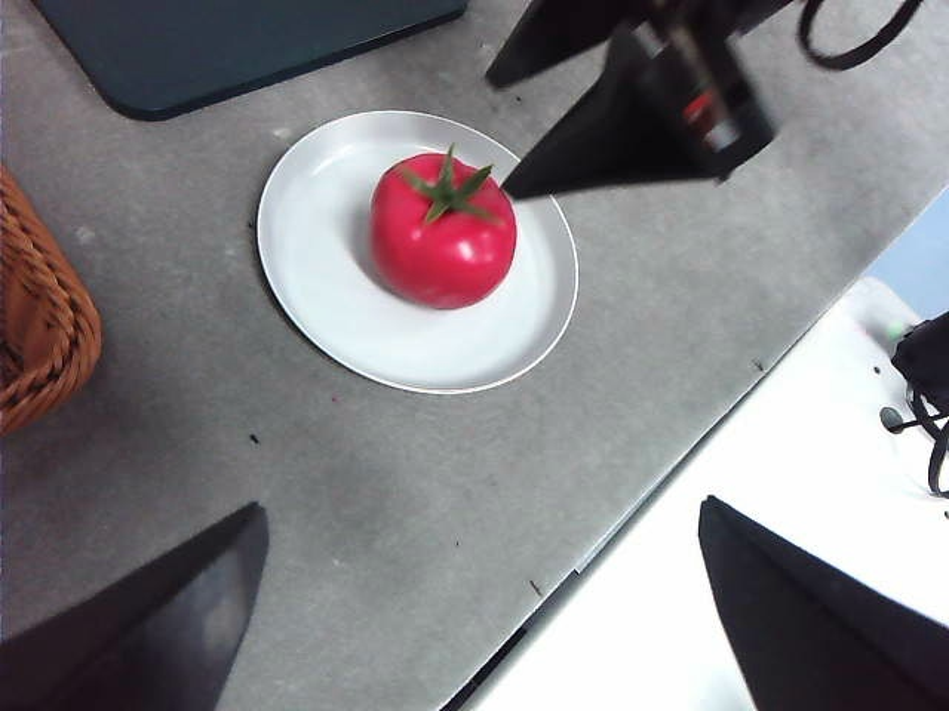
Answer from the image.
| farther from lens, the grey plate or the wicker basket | grey plate |
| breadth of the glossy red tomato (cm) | 7.7 |
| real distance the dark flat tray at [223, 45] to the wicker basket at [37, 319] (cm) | 21.8 |
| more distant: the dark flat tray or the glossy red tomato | dark flat tray |
